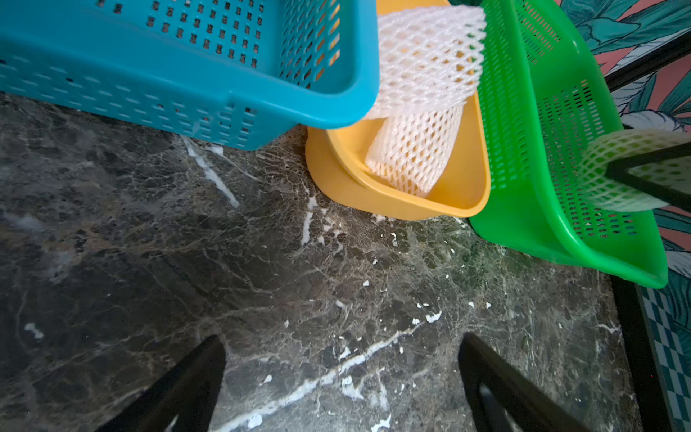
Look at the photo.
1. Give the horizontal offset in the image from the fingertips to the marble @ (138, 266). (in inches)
4.5 to the left
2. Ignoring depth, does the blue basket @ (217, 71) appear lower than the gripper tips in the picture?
no
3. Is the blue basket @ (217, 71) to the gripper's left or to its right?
left
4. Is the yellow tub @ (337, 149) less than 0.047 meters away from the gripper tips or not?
no
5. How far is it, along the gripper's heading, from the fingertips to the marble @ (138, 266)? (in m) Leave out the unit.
0.047
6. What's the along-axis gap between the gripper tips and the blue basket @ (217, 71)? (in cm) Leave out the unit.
2.5
